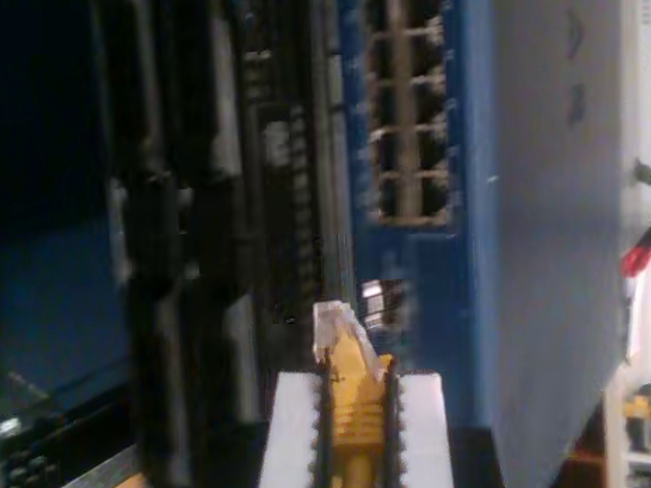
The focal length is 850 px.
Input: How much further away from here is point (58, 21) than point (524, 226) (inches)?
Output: Around 4.3 inches.
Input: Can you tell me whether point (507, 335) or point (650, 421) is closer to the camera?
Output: Point (507, 335).
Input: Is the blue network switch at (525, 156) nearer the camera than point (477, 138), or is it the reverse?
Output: Point (477, 138).
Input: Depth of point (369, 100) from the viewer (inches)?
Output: Around 10.2 inches.
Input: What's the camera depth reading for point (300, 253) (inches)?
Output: Around 10.6 inches.
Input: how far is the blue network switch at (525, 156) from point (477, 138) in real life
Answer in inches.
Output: Around 1.8 inches.
